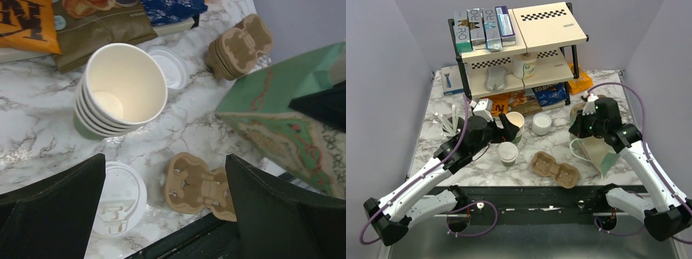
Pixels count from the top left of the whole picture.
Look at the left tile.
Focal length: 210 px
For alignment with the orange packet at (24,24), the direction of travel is left.
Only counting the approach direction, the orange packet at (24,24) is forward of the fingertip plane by 20.6 cm.
